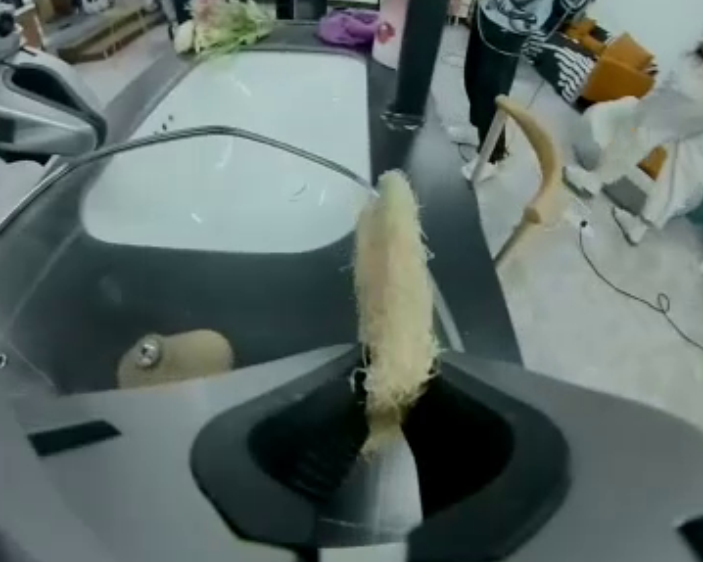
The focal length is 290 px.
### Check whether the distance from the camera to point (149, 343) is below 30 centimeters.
yes

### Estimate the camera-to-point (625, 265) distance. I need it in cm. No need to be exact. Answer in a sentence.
The camera sees point (625, 265) at a depth of 113 centimeters.

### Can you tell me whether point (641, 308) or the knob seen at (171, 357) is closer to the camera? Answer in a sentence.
Checking point (641, 308) against the knob seen at (171, 357), the one with less depth is the knob seen at (171, 357).

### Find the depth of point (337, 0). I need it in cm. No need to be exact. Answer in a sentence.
Along the camera's viewing axis, point (337, 0) is 288 centimeters out.

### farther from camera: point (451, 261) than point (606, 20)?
no

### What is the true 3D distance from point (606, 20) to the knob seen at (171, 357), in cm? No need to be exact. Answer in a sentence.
As the crow flies, point (606, 20) to the knob seen at (171, 357) is 420 centimeters.

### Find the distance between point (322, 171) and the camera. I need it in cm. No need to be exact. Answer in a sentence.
Point (322, 171) lies at roughly 27 centimeters from the camera.

